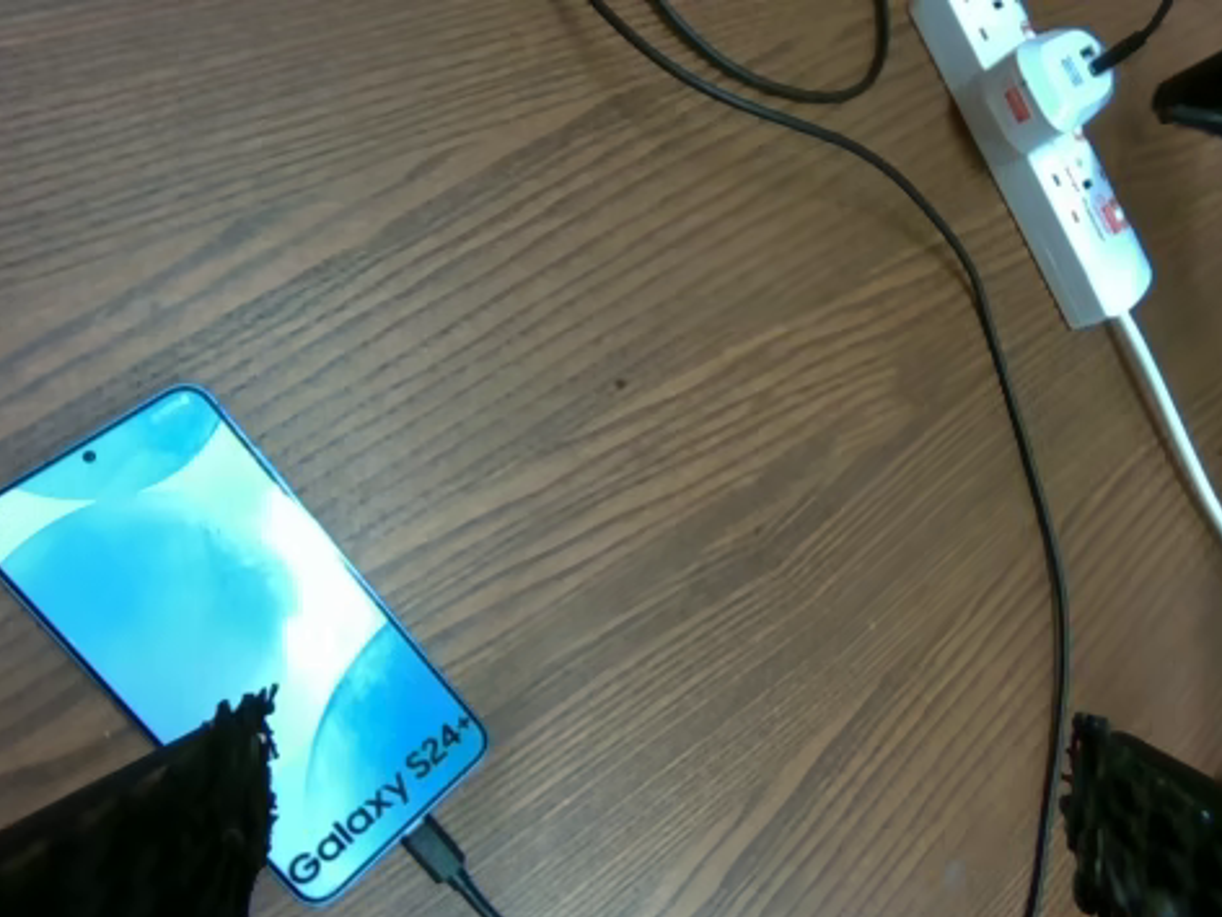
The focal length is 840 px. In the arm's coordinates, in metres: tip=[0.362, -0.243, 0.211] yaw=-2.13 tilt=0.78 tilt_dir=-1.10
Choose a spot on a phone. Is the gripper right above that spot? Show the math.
Phone: at (154, 545)
Going straight down, the gripper lands at: (389, 674)
Gap right in the picture ≈ -0.072 m
Gap up in the picture ≈ 0.039 m
Picture right, in the arm's axes = (cos(yaw), sin(yaw)) = (cos(-2.13), sin(-2.13)) = (-0.531, -0.848)
Picture up, in the arm's axes = (-sin(yaw), cos(yaw)) = (0.848, -0.531)
Move = gap right × picture right + gap up × picture up = -0.072 × (-0.531, -0.848) + 0.039 × (0.848, -0.531) = (0.071, 0.040) m
Target = tip + move = (0.362, -0.243) + (0.071, 0.040) = (0.433, -0.203) m
Length of the move = √(0.071² + 0.040²) = 0.081 m
Lined up (within 0.02 m)? 0.081 ≥ 0.02, so no
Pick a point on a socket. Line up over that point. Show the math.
Socket: at (1052, 180)
Going straight down, the gripper lands at: (389, 674)
Gap right in the picture ≈ 0.319 m
Gap up in the picture ≈ 0.252 m
Picture right, in the arm's axes = (cos(yaw), sin(yaw)) = (cos(-2.13), sin(-2.13)) = (-0.531, -0.848)
Picture up, in the arm's axes = (-sin(yaw), cos(yaw)) = (0.848, -0.531)
Move = gap right × picture right + gap up × picture up = 0.319 × (-0.531, -0.848) + 0.252 × (0.848, -0.531) = (0.044, -0.404) m
Target = tip + move = (0.362, -0.243) + (0.044, -0.404) = (0.406, -0.647) m
Length of the move = √(0.044² + (-0.404)²) = 0.406 m
Lined up already (within 0.02 m)? 0.406 ≥ 0.02, so no
